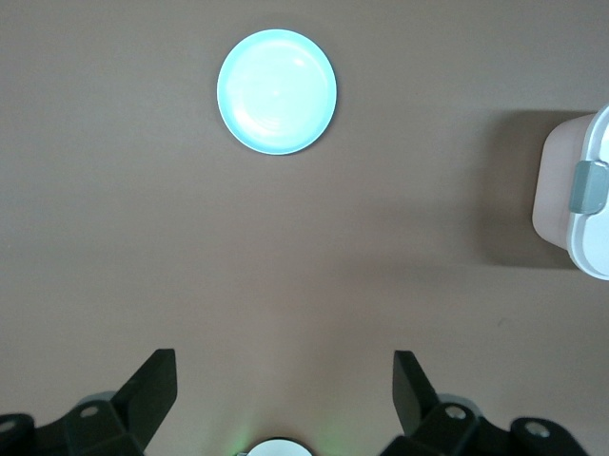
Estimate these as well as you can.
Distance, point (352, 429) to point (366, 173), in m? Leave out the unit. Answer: 0.484
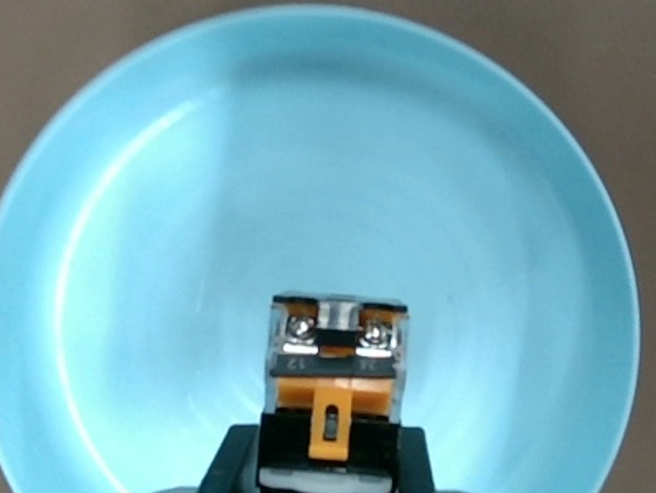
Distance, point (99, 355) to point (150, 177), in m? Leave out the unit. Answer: 0.055
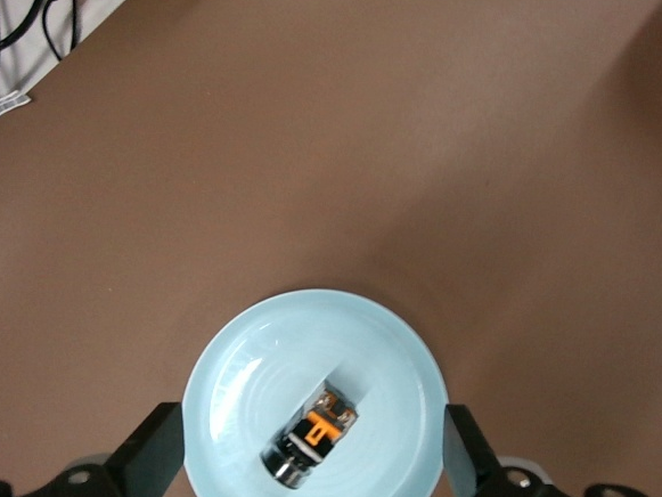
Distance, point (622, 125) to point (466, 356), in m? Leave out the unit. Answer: 0.226
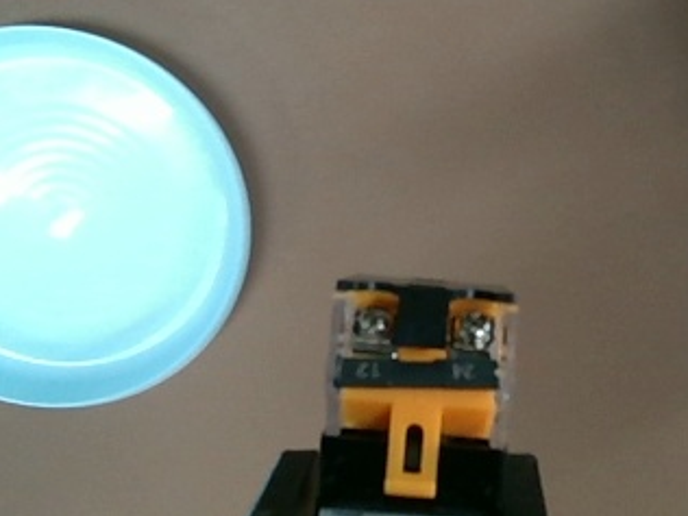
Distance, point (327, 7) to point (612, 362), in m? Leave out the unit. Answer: 0.244
